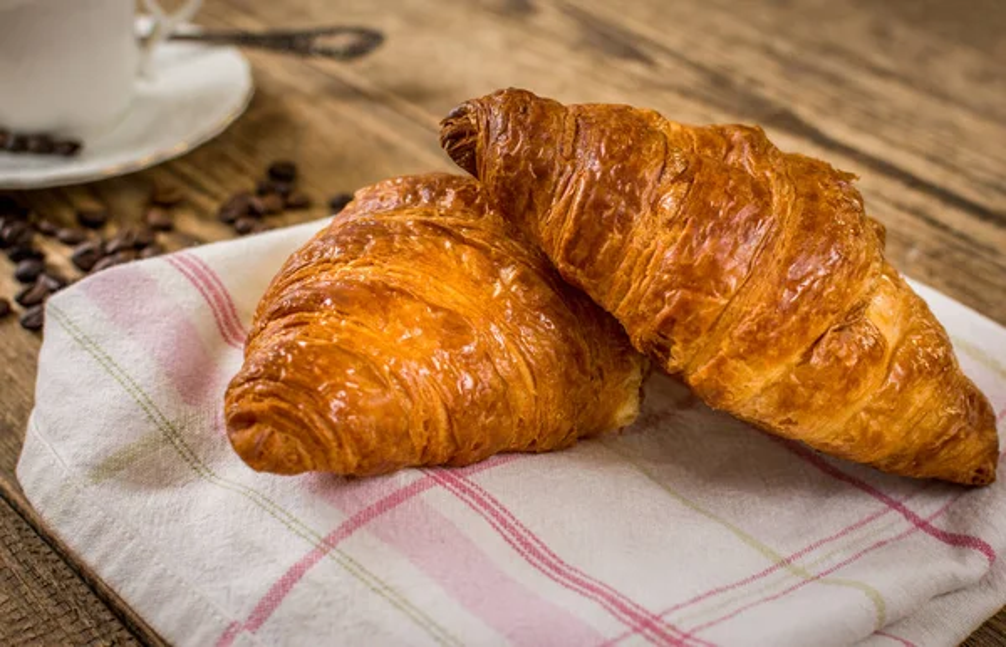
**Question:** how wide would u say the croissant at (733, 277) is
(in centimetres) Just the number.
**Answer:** 5.8

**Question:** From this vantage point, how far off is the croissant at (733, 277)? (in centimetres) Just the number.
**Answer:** 41.2

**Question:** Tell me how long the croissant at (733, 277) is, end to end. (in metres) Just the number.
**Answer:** 0.145

